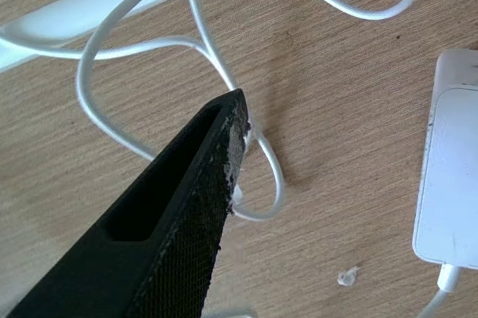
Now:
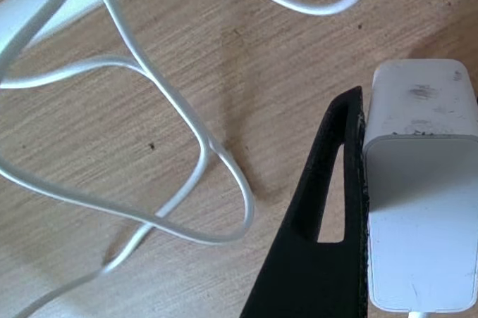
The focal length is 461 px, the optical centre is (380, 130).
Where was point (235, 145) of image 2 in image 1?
[274, 134]
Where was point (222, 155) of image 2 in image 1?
[260, 140]
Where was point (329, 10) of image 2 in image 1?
[378, 16]
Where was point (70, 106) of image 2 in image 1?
[123, 88]
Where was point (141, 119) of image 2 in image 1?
[188, 104]
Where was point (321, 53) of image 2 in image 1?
[361, 57]
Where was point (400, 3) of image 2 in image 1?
[434, 20]
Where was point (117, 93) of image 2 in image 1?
[170, 79]
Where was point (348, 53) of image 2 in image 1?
[385, 59]
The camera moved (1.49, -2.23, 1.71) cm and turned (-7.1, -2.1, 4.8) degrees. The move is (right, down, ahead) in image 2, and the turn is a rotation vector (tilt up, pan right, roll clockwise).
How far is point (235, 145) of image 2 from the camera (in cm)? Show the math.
Same point in image 1: (274, 134)
Lens distortion: small
With the camera's turn undone = (274, 134) rotated by (7.1, 2.1, -4.8) degrees = (289, 85)
Disparity in y = 85 - 145 = -60 px
Pixels from centre = 85 - 130 = -45 px
Depth = (focal length × move down - pixels from centre × move ahead) / disparity = (461 × (-2.23) - (-45) × 1.71) / (-60) = (-1028.03 - (-76.95)) / (-60) = -951.08 / (-60) = 15.9 cm
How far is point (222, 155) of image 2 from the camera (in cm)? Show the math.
Same point in image 1: (260, 140)
Lens distortion: small
With the camera's turn undone = (260, 140) rotated by (7.1, 2.1, -4.8) degrees = (276, 92)
Disparity in y = 92 - 155 = -63 px
Pixels from centre = 92 - 130 = -38 px
Depth = (focal length × move down - pixels from centre × move ahead) / disparity = (461 × (-2.23) - (-38) × 1.71) / (-63) = (-1028.03 - (-64.98)) / (-63) = -963.05 / (-63) = 15.3 cm
